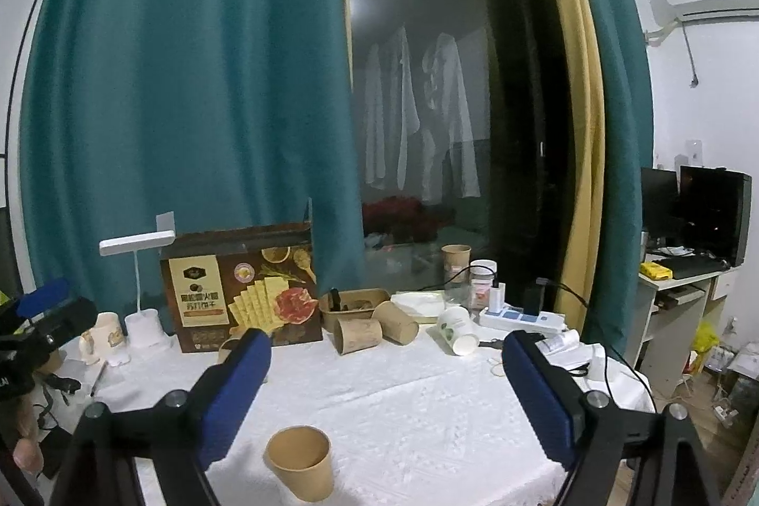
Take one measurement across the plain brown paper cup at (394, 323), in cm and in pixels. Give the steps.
Actual size ≈ 10.3 cm
Edges: (375, 308), (413, 339)
Apparent size = √((413 - 375)² + (339 - 308)²) = 49 px
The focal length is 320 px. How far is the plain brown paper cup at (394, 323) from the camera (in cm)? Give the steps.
Distance = focal length × actual size / apparent size = 320 × 10.3 / 49 = 67.3 cm
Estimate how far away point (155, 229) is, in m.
0.616
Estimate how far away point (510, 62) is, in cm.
111.8
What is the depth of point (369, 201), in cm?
113.8
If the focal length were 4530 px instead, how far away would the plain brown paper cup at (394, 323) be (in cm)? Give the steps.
Distance = focal length × actual size / apparent size = 4530 × 10.3 / 49 = 952.2 cm
